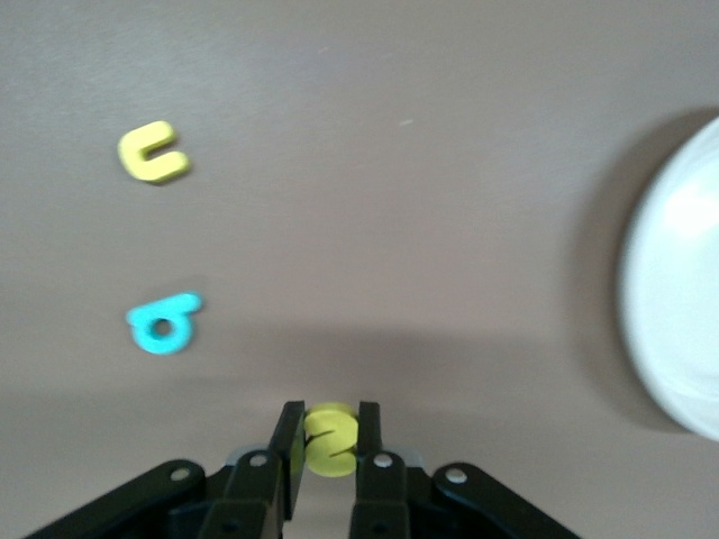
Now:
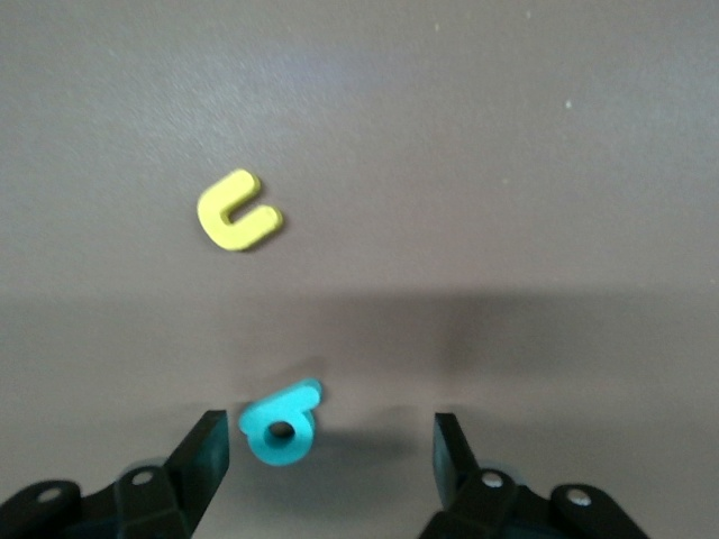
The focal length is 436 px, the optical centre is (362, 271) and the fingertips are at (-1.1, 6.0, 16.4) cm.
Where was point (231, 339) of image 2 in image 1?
[132, 252]
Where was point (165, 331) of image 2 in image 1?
[76, 237]
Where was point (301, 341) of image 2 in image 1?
[190, 261]
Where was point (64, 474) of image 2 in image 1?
out of view
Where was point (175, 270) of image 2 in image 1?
[93, 189]
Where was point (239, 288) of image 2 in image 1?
[145, 212]
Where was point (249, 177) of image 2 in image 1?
[167, 128]
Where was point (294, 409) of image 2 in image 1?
[175, 310]
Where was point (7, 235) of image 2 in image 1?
out of view
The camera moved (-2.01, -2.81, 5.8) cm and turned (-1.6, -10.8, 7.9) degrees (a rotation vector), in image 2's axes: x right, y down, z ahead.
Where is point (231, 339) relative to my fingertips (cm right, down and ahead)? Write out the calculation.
In image 1: (132, 252)
Lens distortion: small
Without the rotation = (132, 252) rotated by (1.6, 10.8, -7.9) degrees = (227, 266)
Shift in y = 266 - 339 = -73 px
Pixels from centre = 266 - 271 = -5 px
Depth = (focal length * move down - pixels from centre * move ahead) / shift = (436 * (-2.81) - (-5) * 5.8) / (-73) = (-1225.16 - (-29)) / (-73) = -1196.16 / (-73) = 16.4 cm
Right of the camera = (x - centre x) * depth / focal length = (231 - 362) * 16.4 / 436 = -4.9 cm
Down from the camera = (y - centre y) * depth / focal length = (339 - 271) * 16.4 / 436 = 2.6 cm
Offset = (right, down, depth) - fingertips = (-4.9, 2.6, 16.4) - (-1.1, 6.0, 16.4) = (-3.8, -3.4, 0.0) cm
If I closed now, would that point be between the fingertips? no
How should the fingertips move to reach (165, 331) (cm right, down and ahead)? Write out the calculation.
In image 1: (76, 237)
Lens distortion: small
Without the rotation = (76, 237) rotated by (1.6, 10.8, -7.9) degrees = (179, 259)
Shift in y = 259 - 331 = -72 px
Pixels from centre = 259 - 271 = -12 px
Depth = (focal length * move down - pixels from centre * move ahead) / shift = (436 * (-2.81) - (-12) * 5.8) / (-72) = (-1225.16 - (-69.6)) / (-72) = -1155.56 / (-72) = 16.0 cm
Right of the camera = (x - centre x) * depth / focal length = (165 - 362) * 16.0 / 436 = -7.2 cm
Down from the camera = (y - centre y) * depth / focal length = (331 - 271) * 16.0 / 436 = 2.2 cm
Offset = (right, down, depth) - fingertips = (-7.2, 2.2, 16.0) - (-1.1, 6.0, 16.4) = (-6.1, -3.8, -0.4) cm
If I closed now, would that point be between the fingertips? no
